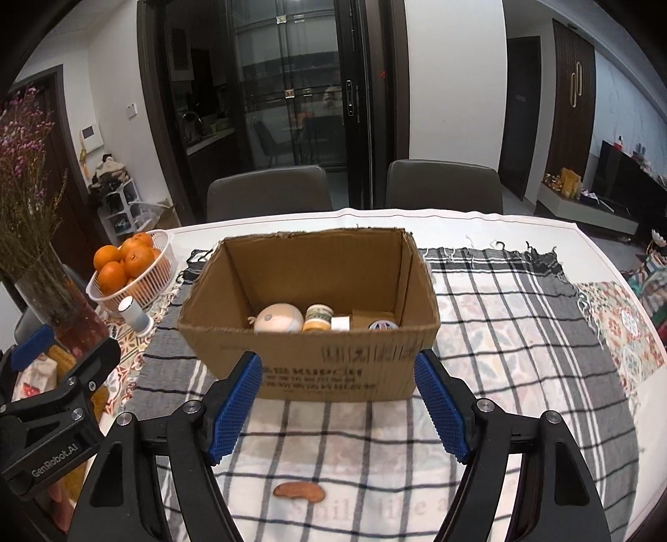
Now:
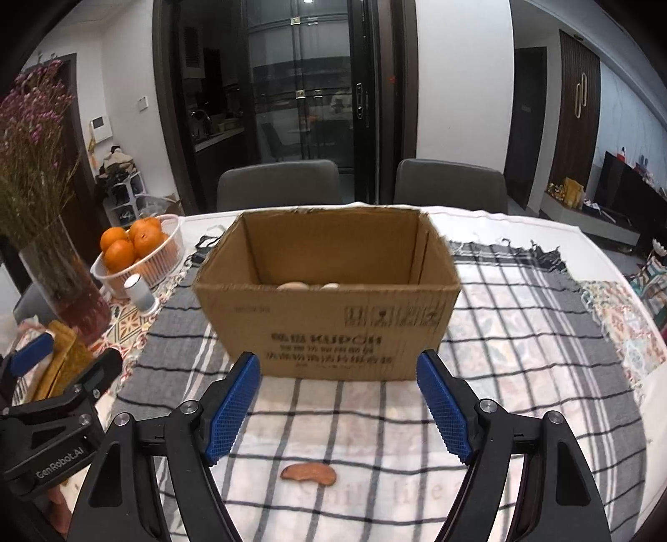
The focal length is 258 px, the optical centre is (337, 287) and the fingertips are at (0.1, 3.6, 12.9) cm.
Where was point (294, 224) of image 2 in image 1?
[277, 248]
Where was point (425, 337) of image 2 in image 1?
[405, 368]
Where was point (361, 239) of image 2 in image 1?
[345, 260]
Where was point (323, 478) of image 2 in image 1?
[312, 495]
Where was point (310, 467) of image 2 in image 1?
[301, 485]
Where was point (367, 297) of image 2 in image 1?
[342, 339]
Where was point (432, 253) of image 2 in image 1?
[416, 279]
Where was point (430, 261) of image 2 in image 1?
[414, 286]
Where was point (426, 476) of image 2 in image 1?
[410, 493]
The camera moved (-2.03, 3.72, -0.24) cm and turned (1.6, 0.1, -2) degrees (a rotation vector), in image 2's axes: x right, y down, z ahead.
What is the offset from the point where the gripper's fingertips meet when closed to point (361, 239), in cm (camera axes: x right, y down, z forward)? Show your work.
Same point in image 1: (345, 260)
Lens distortion: small
Corrected for the turn = (345, 260) rotated by (-1.6, -0.1, 2) degrees = (345, 268)
Parallax in y = 268 - 239 = 29 px
Pixels from centre = 268 - 287 = -19 px
Depth = (focal length * move down - pixels from centre * move ahead) / parallax = (258 * 3.72 - (-19) * (-0.24)) / 29 = (959.76 - 4.56) / 29 = 955.2 / 29 = 32.9 cm
Right of the camera ~ 3.2 cm
Down from the camera ~ -6.2 cm
Offset = (right, down, depth) - fingertips = (3.2, -6.2, 32.9) - (0.1, 3.6, 12.9) = (3.1, -9.8, 20.0) cm
Between the fingers? no
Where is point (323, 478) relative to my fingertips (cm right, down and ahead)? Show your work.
Same point in image 1: (312, 495)
Lens distortion: too large to triangulate
Depth ~ 19.8 cm
Right of the camera ~ -1.3 cm
Down from the camera ~ 18.4 cm
Offset = (right, down, depth) - fingertips = (-1.3, 18.4, 19.8) - (0.1, 3.6, 12.9) = (-1.4, 14.8, 6.9) cm
Between the fingers? no
